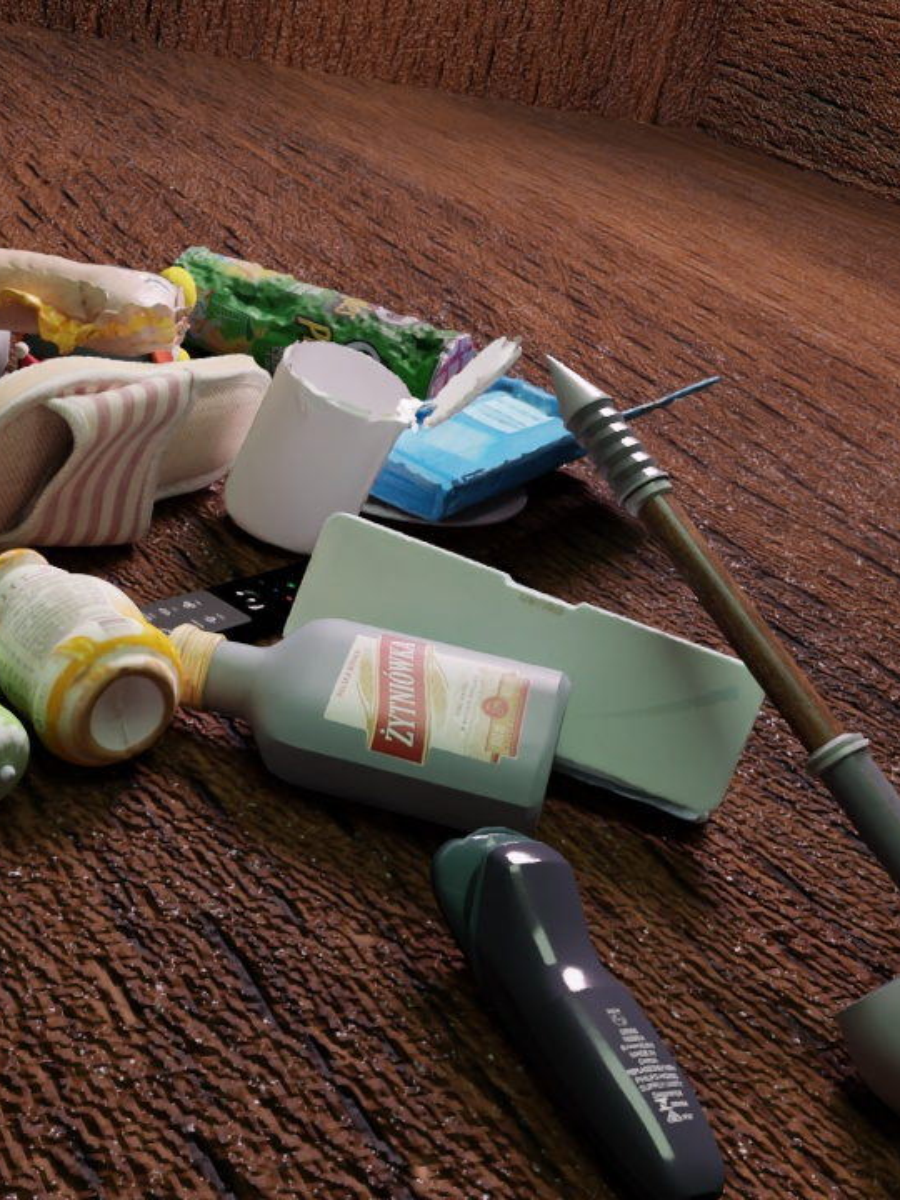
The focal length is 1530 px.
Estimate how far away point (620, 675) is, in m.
0.639
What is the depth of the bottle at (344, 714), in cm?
61.9
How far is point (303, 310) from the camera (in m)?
1.041
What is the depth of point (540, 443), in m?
0.904
